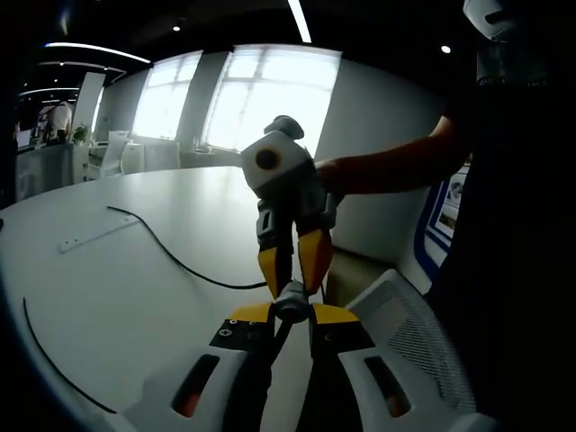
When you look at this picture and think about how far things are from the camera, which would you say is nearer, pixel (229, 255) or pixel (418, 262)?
pixel (229, 255)
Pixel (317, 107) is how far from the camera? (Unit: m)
2.20
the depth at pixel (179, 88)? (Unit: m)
2.67
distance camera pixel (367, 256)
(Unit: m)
2.44
